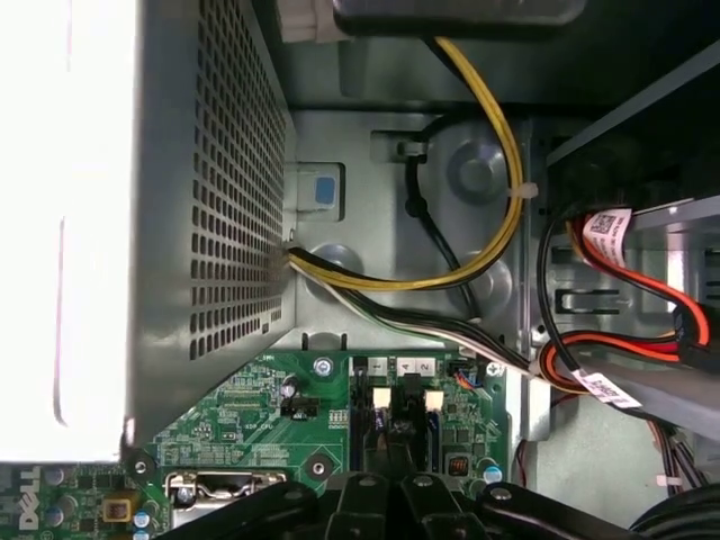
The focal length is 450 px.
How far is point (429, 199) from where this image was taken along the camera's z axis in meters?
0.204

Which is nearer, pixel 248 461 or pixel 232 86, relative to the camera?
pixel 232 86

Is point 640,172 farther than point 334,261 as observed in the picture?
No

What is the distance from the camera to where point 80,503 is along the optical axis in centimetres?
18.7

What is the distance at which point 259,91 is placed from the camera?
0.119m

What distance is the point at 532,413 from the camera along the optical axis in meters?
0.197

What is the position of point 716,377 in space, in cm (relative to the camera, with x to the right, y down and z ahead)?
(9.7, 2.8, 12.0)

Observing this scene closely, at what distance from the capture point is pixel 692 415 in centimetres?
10.3

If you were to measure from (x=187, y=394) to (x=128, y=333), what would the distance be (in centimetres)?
2.1

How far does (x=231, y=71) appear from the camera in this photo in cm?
9.0

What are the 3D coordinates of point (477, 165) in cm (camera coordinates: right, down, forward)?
(5.4, -5.0, 20.5)

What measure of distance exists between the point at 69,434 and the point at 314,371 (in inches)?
5.69

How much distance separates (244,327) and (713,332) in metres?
0.124

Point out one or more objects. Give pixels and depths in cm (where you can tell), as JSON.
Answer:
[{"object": "yellow cable", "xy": [514, 158]}, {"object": "perforated power supply", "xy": [224, 204], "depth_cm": 8.7}]

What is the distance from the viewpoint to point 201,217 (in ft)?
0.242

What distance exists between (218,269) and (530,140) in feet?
0.548

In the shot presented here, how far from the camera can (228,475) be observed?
0.187m

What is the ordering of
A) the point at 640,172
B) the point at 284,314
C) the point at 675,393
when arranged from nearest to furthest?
the point at 675,393 → the point at 640,172 → the point at 284,314
